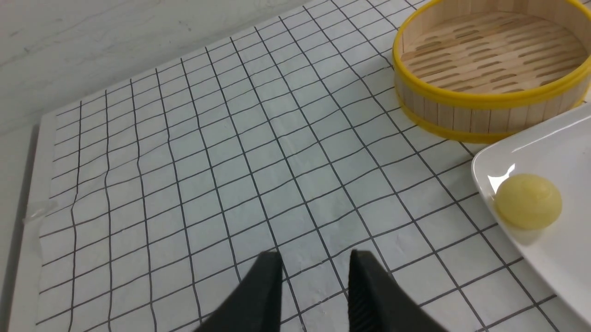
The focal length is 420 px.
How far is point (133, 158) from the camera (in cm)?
63.7
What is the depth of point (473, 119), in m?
0.46
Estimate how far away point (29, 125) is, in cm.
76.4
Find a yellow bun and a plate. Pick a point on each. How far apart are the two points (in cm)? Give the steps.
Yellow bun: at (527, 201), depth ~ 37.9 cm
Plate: at (563, 258), depth ~ 37.6 cm
Gap across the image ~ 6.0 cm
Depth gap = 37.9 - 37.6 = 0.3 cm
Distance = sqrt(gap across the image**2 + depth gap**2) = sqrt(6.0**2 + 0.3**2) = 6.0 cm
